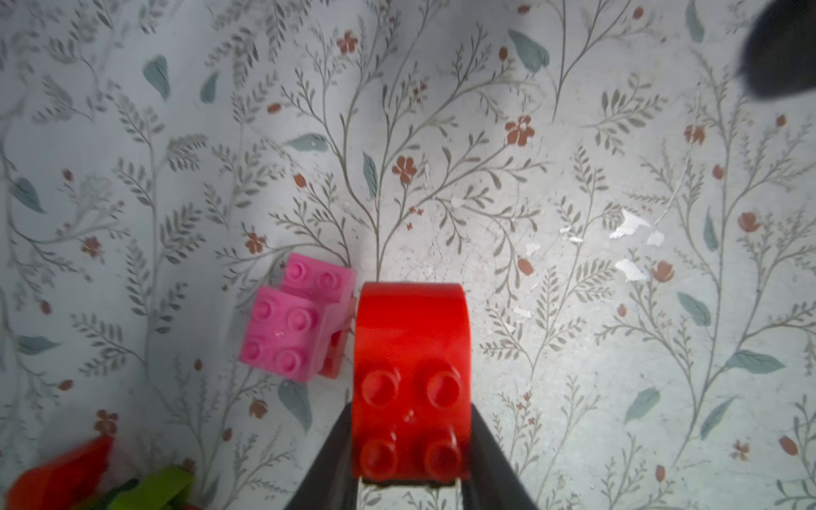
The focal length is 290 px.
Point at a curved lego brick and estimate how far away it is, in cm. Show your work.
Pixel: (412, 341)
Edge pixels: (353, 382), (469, 384)
Size in the image = √((469 - 353)² + (384 - 382)²) = 116 px
True size ≈ 3.1 cm
Distance from the camera = focal length × true size / size in the image = 290 × 3.1 / 116 = 7.8 cm
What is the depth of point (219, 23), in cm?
19.8
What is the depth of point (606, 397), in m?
0.166
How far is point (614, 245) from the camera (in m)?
0.172
